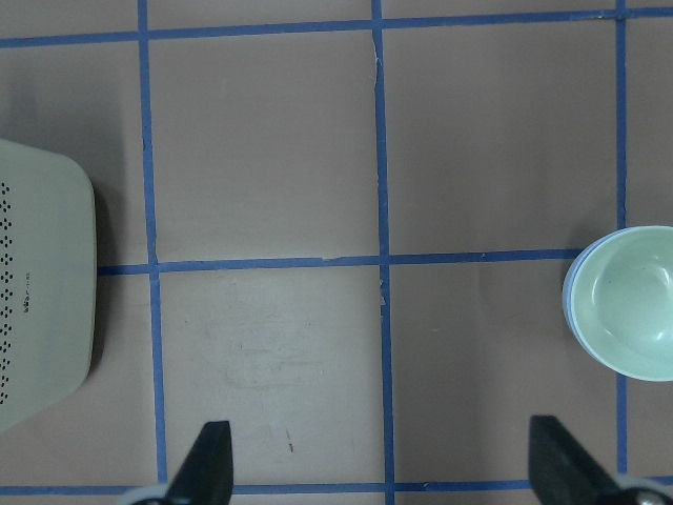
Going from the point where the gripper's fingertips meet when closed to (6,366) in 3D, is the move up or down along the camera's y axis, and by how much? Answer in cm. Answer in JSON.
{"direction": "down", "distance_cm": 3.0}

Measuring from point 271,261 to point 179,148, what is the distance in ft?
0.494

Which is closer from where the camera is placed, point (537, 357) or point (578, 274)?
point (578, 274)

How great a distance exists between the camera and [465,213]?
0.498 meters

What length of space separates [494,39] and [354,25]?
0.463ft

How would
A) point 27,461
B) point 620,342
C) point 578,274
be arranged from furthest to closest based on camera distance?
point 27,461 > point 620,342 > point 578,274

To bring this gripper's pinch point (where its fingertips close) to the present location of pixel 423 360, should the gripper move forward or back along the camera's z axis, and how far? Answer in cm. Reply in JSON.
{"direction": "forward", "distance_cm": 34.6}

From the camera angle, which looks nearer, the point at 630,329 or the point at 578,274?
the point at 578,274

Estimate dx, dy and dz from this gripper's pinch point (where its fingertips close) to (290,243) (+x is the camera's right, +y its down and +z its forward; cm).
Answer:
(-6.3, -6.9, 34.5)

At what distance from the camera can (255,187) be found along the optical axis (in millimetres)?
504

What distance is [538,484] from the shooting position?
139mm

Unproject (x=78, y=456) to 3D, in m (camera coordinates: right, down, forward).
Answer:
(-0.280, 0.216, 0.522)

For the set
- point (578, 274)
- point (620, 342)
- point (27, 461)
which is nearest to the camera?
point (578, 274)

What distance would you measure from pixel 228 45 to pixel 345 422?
0.408 meters

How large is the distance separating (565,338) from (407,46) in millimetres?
338

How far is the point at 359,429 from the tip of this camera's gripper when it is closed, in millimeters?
373

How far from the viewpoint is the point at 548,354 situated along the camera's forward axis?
50.3 centimetres

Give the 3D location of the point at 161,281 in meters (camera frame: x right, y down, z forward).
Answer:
(-0.186, 0.028, 0.511)

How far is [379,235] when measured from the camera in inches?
19.77

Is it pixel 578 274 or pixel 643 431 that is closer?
pixel 578 274

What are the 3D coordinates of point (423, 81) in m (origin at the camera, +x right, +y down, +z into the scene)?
(0.085, -0.175, 0.494)

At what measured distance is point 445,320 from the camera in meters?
0.504

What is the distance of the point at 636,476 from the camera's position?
1.655 feet

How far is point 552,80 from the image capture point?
48.9cm

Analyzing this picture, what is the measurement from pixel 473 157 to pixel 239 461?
1.313 ft

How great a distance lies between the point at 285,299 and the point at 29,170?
254 millimetres

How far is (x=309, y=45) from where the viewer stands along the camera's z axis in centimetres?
49.6
